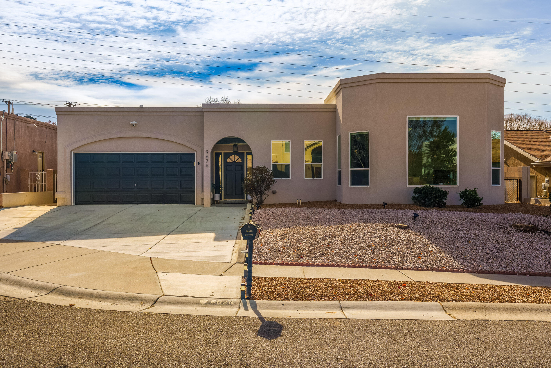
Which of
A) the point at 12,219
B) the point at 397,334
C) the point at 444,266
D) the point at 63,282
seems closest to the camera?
the point at 397,334

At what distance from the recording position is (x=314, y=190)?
15.2m

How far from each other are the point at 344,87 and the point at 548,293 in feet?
32.4

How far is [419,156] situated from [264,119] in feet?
20.9

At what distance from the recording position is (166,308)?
5.06 meters

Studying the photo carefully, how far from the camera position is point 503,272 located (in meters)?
6.82

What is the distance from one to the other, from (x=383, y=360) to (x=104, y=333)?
3118 millimetres

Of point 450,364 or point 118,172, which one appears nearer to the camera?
point 450,364

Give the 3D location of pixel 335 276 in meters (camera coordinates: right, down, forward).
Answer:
(1.07, 1.65, 6.41)

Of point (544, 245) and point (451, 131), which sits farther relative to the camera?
point (451, 131)

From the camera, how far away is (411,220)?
9648mm

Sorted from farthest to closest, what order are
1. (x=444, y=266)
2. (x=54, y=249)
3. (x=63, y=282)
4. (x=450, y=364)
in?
1. (x=54, y=249)
2. (x=444, y=266)
3. (x=63, y=282)
4. (x=450, y=364)

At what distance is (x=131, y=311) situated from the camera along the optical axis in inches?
195

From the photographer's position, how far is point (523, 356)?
3670mm

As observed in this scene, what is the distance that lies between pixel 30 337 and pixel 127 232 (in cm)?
648

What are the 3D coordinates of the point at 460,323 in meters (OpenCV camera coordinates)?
(2.34, 1.77, 4.55)

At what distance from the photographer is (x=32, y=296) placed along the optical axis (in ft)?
18.0

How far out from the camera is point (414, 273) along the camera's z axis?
6.77 m

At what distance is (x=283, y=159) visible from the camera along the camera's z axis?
49.7ft

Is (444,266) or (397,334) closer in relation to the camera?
(397,334)

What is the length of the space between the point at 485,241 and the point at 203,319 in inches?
266

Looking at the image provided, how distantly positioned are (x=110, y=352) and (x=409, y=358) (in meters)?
3.07

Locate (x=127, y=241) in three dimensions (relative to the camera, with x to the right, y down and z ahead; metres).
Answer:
(-3.81, 1.48, 9.20)
